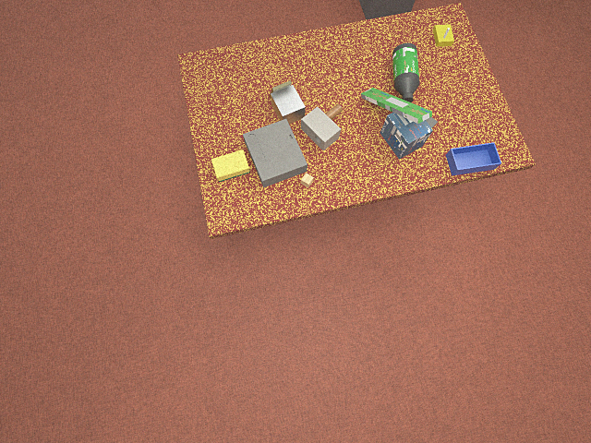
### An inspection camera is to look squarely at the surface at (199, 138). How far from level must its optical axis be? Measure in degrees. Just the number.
90

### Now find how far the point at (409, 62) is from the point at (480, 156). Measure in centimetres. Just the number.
33

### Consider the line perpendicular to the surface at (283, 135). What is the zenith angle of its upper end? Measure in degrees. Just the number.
0

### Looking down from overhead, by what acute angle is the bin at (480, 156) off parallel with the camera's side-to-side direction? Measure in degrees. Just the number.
9

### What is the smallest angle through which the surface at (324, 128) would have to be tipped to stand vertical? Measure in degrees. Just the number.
90

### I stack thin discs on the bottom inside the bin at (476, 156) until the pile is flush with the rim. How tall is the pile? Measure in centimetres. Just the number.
3

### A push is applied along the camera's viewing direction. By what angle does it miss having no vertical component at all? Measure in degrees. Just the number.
73

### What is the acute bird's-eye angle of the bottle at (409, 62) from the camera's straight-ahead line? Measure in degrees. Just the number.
0

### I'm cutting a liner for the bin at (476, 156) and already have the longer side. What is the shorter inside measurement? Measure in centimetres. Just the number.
6

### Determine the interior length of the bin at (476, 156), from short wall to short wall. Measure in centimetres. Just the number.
12

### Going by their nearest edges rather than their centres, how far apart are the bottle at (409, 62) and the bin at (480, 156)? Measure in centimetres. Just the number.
17

